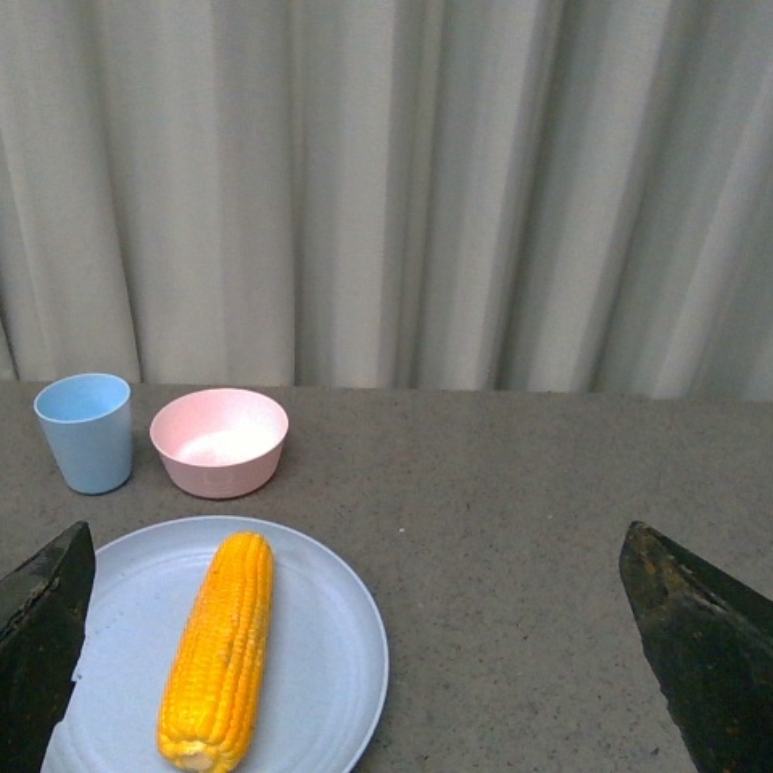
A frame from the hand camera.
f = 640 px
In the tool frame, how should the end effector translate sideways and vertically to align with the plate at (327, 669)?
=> right: 1.4 cm, then down: 27.0 cm
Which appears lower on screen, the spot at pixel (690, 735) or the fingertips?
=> the spot at pixel (690, 735)
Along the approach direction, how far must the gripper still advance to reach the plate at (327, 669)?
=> 17.7 cm
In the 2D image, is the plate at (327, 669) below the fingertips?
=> yes
